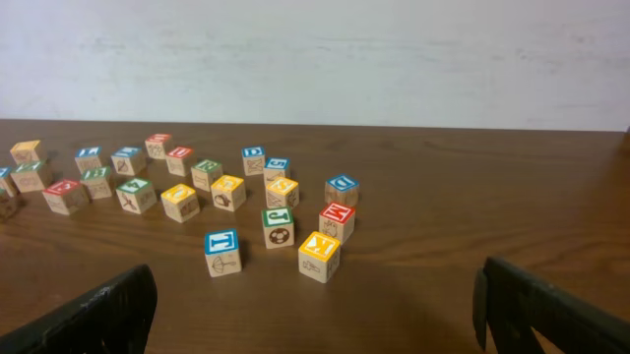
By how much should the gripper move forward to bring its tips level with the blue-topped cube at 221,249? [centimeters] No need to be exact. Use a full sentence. The forward distance from the fingertips along the gripper's pointing direction to the blue-topped cube at 221,249 is 17 centimeters.
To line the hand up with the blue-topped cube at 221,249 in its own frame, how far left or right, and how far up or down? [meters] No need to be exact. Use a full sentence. In the tool frame, pointing the fingers straight at the blue-topped cube at 221,249 calls for a shift of 0.08 meters left and 0.11 meters down.
